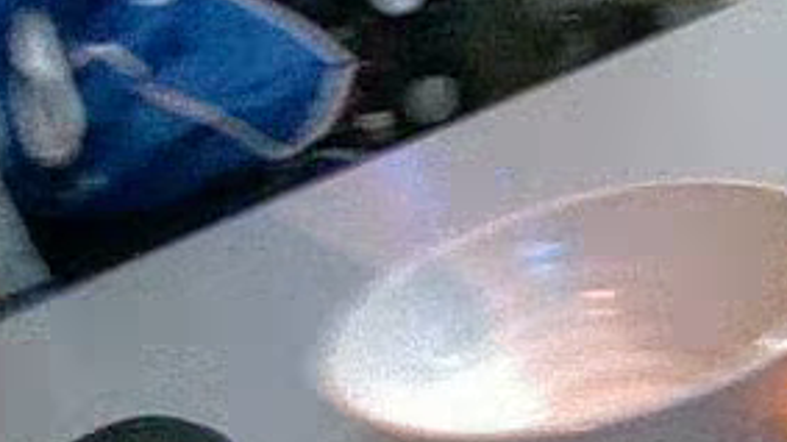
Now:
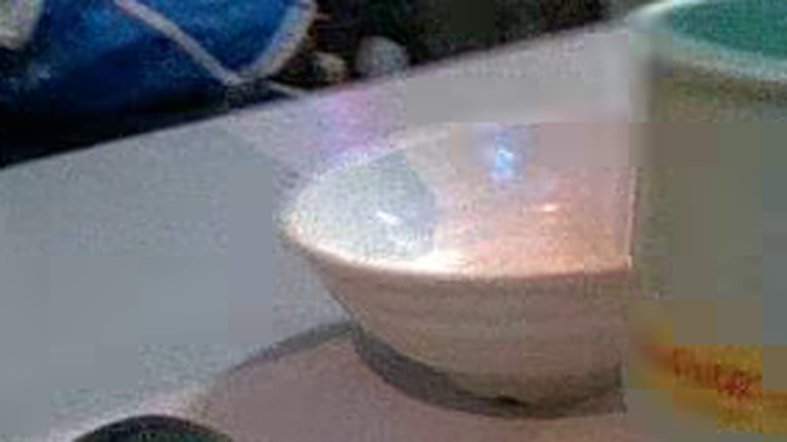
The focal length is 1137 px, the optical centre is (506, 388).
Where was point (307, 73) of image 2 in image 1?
[354, 135]
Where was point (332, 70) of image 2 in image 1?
[378, 129]
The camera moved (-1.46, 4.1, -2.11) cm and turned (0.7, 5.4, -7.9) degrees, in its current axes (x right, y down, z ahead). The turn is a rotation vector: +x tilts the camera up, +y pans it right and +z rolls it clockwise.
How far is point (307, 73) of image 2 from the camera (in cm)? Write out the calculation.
Same point in image 1: (354, 135)
Lens distortion: small
Corrected for the turn = (354, 135) rotated by (-0.7, -5.4, 7.9) degrees = (280, 119)
Parallax in y = 119 - 73 = 46 px
Pixels from centre = 119 - 388 = -269 px
Depth = (focal length × move down - pixels from centre × move ahead) / parallax = (1137 × 4.1 - (-269) × (-2.11)) / 46 = (4661.7 - 567.59) / 46 = 4094.11 / 46 = 89.0 cm
